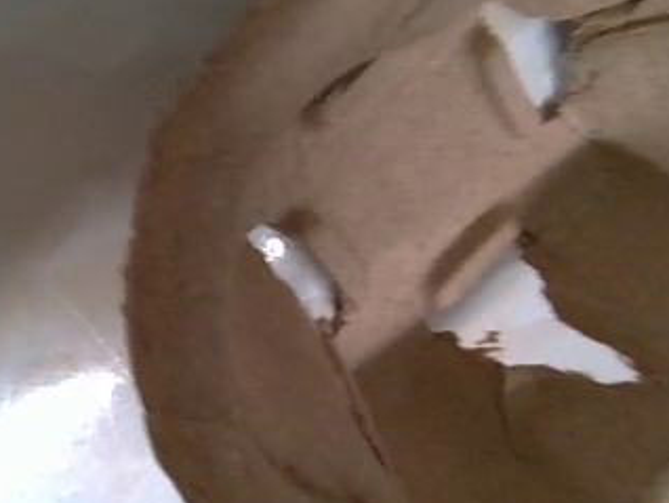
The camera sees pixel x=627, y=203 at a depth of 5.3 in.
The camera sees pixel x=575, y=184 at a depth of 5.5 in.
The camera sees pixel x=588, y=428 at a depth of 4.6 in.
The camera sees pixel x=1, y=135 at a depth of 3.6 in.
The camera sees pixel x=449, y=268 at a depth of 5.3 in.
